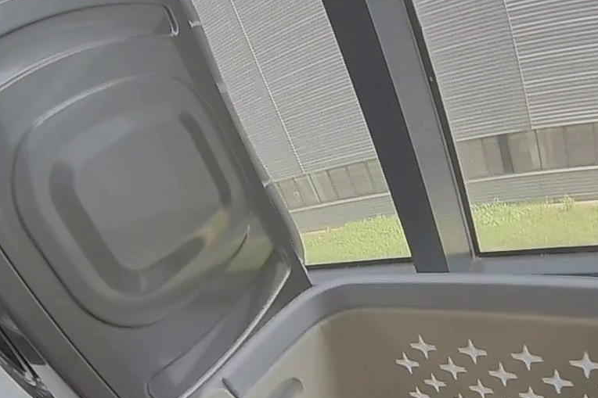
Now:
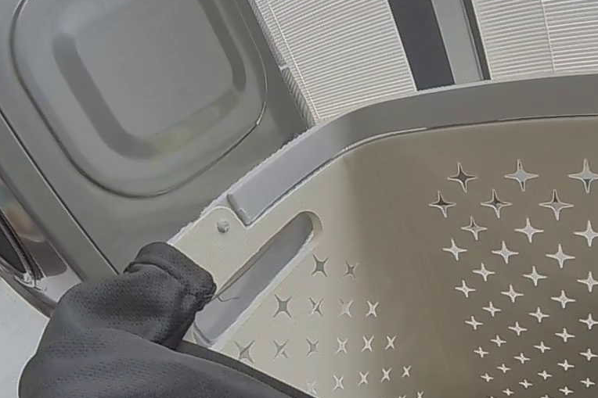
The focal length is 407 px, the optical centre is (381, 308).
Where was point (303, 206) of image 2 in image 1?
[286, 374]
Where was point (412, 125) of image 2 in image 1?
[378, 304]
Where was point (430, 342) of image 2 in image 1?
out of view
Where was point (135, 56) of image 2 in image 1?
[127, 192]
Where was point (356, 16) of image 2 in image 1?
[335, 120]
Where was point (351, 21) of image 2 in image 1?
[331, 125]
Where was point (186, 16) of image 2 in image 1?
[175, 145]
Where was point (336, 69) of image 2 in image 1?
[317, 168]
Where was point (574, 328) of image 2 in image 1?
out of view
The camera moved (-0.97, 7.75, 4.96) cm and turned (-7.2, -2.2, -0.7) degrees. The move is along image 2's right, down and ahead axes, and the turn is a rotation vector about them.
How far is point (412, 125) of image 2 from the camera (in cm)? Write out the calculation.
In image 1: (378, 304)
Lens distortion: too large to triangulate
Estimated depth ≈ 24.9 cm
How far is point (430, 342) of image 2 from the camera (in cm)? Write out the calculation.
In image 1: out of view, so can't triangulate
Estimated depth ≈ 37.2 cm
